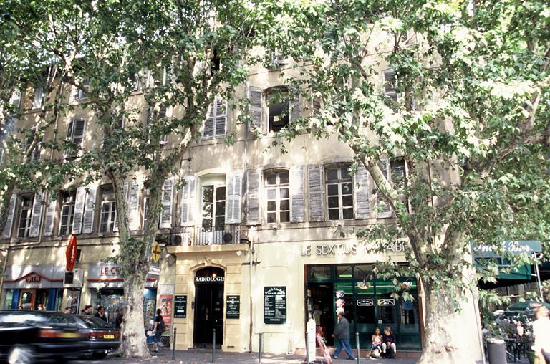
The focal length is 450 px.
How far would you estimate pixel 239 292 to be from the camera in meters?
16.9

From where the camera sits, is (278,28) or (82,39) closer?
(278,28)

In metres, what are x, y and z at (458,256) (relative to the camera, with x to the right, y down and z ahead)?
(4.42, 1.78, 10.85)

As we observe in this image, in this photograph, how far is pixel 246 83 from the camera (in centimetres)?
1883

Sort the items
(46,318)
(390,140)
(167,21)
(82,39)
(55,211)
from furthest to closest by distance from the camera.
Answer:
(55,211) > (82,39) > (167,21) > (46,318) > (390,140)

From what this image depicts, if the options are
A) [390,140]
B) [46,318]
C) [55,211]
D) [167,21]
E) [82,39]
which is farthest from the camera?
[55,211]

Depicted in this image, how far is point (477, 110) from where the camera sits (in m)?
10.9

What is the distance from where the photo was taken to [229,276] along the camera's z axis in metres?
17.1

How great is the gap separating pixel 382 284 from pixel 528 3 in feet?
32.3

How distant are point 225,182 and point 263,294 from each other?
4.87m

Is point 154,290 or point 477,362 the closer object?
point 477,362

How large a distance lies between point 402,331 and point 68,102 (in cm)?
1875

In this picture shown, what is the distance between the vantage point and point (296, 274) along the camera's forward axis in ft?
53.8

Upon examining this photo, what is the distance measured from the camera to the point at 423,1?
1015 cm

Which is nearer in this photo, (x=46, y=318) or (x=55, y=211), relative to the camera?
(x=46, y=318)

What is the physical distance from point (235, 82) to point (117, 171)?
183 inches

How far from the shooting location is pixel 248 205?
690 inches

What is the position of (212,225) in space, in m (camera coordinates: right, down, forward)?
(-2.51, 1.74, 18.08)

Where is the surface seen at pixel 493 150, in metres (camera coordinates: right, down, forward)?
(4.91, -0.72, 10.12)

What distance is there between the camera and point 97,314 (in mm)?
17344

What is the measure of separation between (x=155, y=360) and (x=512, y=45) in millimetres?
12849

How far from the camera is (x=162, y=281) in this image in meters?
18.0

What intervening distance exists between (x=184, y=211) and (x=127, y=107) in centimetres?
651
